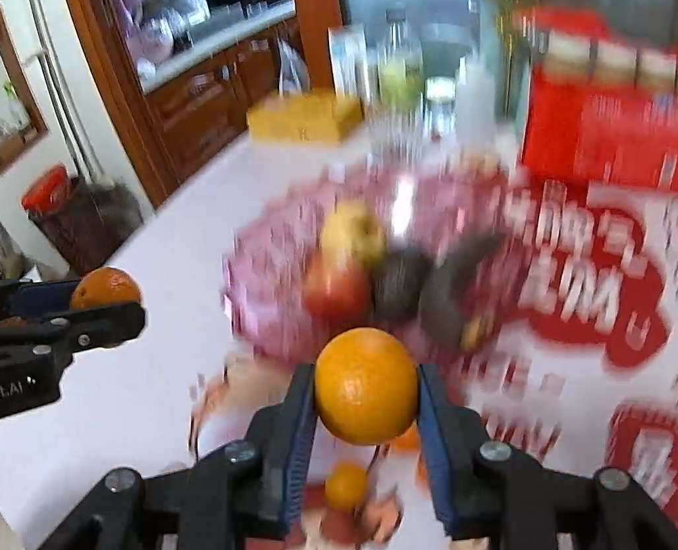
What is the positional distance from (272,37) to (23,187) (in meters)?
1.28

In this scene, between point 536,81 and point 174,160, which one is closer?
point 536,81

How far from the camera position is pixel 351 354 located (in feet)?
0.36

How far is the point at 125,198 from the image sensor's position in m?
1.40

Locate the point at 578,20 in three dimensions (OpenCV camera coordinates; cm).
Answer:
(29.0, -31.6, 35.8)

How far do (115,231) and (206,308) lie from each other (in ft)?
4.12

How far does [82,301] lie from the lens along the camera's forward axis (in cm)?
15.3

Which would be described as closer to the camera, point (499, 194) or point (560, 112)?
point (560, 112)

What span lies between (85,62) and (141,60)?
0.21m

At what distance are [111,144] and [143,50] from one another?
1.163 ft

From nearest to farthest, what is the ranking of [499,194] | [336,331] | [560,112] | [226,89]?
[336,331] → [560,112] → [499,194] → [226,89]

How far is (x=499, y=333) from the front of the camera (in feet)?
1.15

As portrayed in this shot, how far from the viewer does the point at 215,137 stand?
1.55m

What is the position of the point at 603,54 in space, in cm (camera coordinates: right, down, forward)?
(31.6, -26.8, 35.4)

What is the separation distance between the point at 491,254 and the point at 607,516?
0.31 meters

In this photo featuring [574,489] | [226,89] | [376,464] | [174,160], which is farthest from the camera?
[226,89]

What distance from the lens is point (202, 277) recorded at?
46.6cm

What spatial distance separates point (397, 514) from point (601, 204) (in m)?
0.45

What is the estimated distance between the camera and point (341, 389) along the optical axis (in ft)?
0.35

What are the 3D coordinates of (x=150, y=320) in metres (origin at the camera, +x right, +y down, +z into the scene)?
(-0.222, 0.053, 0.435)

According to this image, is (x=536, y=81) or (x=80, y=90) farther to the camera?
(x=80, y=90)

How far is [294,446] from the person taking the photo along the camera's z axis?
3.36 inches

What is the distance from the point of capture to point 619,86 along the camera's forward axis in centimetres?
36.1
